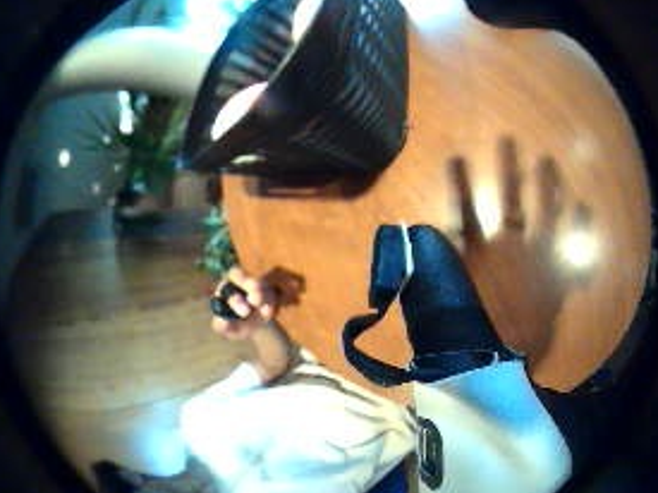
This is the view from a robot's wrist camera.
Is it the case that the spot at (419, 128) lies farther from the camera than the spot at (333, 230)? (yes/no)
No

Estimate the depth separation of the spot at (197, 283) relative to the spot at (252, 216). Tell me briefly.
Roughly 0.722 m farther from the camera.

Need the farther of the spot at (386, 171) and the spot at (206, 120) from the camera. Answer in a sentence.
The spot at (206, 120) lies farther out.

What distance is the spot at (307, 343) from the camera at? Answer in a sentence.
That's 0.246 m.

